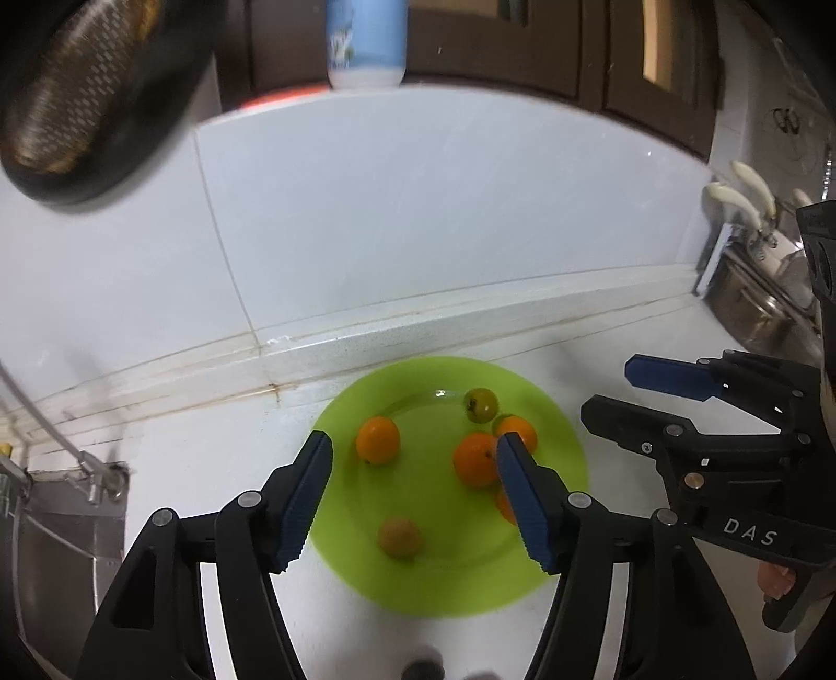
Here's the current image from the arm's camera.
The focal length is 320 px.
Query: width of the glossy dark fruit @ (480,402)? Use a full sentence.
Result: The width across the glossy dark fruit @ (480,402) works out to 1.1 in.
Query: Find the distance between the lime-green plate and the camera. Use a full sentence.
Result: Looking through the camera, the lime-green plate is about 7.0 in away.
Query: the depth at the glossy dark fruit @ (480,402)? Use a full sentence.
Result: The glossy dark fruit @ (480,402) has a depth from the camera of 9.8 in.
